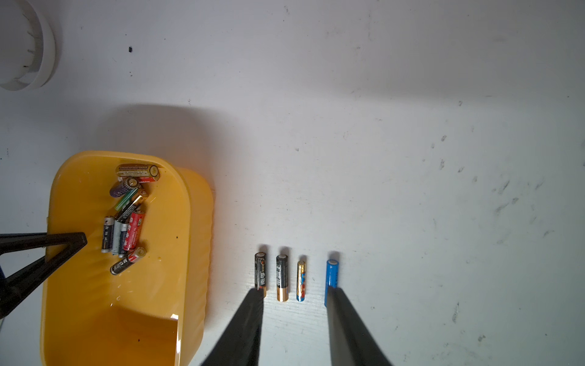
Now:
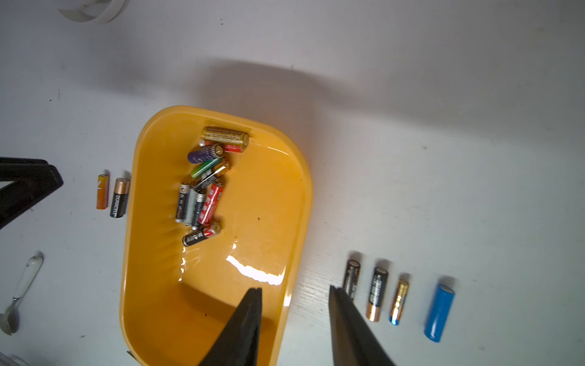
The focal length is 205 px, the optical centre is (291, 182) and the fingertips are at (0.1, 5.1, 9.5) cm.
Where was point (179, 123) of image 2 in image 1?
[94, 165]
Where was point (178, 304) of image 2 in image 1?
[110, 328]
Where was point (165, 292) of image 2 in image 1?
[96, 320]
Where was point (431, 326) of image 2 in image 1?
[325, 296]
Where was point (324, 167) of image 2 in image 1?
[226, 178]
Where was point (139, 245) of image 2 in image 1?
[63, 277]
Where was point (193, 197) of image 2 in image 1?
[118, 228]
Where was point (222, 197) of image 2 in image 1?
[144, 223]
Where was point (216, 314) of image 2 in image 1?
[150, 334]
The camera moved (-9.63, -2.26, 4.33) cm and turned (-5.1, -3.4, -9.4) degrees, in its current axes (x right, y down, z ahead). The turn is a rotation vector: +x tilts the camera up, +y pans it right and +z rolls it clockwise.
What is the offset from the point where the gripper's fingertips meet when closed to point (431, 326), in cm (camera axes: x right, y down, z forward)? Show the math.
Same point in image 1: (325, 296)
Lens distortion: small
Without the rotation = (325, 296) rotated by (5.1, 3.4, 9.4) degrees = (319, 279)
Parallax in x = 319 − 431 = -112 px
Pixels from centre = 319 − 291 = 28 px
Depth = (focal length × move right − pixels from centre × move ahead) / parallax = (205 × (-9.63) − 28 × 4.33) / (-112) = (-1974.15 − 121.24) / (-112) = -2095.39 / (-112) = 18.7 cm
Right of the camera ≈ 12.9 cm
Down from the camera ≈ 12.3 cm
Offset = (right, down, depth) − fingertips = (12.9, 12.3, 18.7) − (0.1, 5.1, 9.5) = (12.8, 7.2, 9.2) cm
If I closed now, would that point be between the fingertips? no
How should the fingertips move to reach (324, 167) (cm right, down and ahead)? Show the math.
Same point in image 1: (226, 178)
Lens distortion: small
Without the rotation = (226, 178) rotated by (5.1, 3.4, 9.4) degrees = (242, 150)
Parallax in x = 242 − 324 = -82 px
Pixels from centre = 242 − 291 = -49 px
Depth = (focal length × move right − pixels from centre × move ahead) / parallax = (205 × (-9.63) − (-49) × 4.33) / (-82) = (-1974.15 − (-212.17)) / (-82) = -1761.98 / (-82) = 21.5 cm
Right of the camera ≈ 3.4 cm
Down from the camera ≈ -1.4 cm
Offset = (right, down, depth) − fingertips = (3.4, -1.4, 21.5) − (0.1, 5.1, 9.5) = (3.3, -6.5, 12.0) cm
If I closed now, would that point be between the fingertips? no
